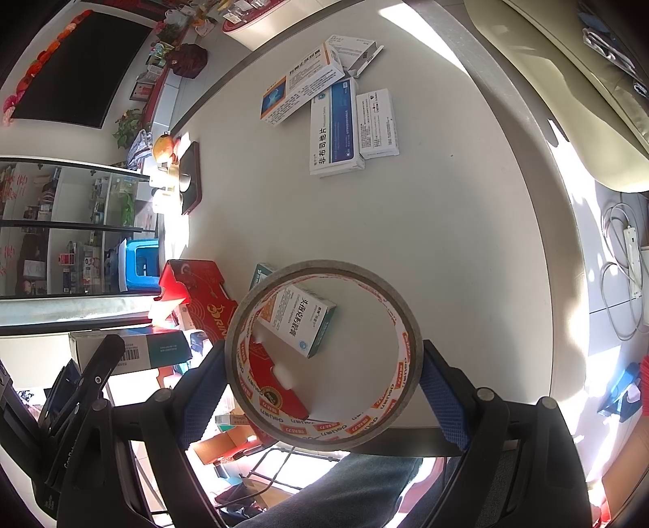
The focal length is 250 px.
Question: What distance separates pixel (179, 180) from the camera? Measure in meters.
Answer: About 0.502 m from the camera.

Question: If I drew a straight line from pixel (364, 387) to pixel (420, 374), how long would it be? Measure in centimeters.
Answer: Around 20.2 cm.

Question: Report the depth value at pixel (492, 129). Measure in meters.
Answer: It's about 0.188 m away.

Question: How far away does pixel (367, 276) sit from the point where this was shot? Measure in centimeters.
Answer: I'd estimate 10.0 cm.

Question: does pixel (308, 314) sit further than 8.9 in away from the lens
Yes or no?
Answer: yes

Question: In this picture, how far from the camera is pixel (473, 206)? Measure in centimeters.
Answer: Roughly 21.0 cm.

